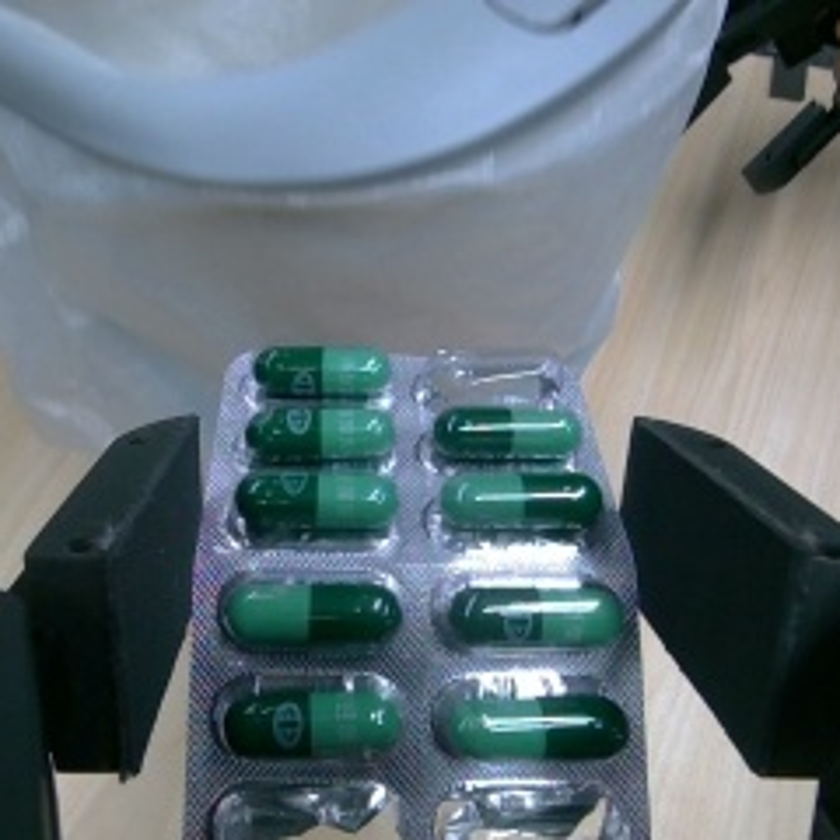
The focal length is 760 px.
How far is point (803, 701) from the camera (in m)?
0.07
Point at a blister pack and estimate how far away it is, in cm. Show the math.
Location: (411, 593)
Edges: (194, 593), (635, 593)
Span in pixels = 635 - 194 = 441 px
Physical span ≈ 5.4 cm
Depth = focal length * physical span / span in pixels = 760 * 5.4 / 441 = 9.3 cm
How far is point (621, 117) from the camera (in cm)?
15.7
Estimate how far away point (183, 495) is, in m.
0.09
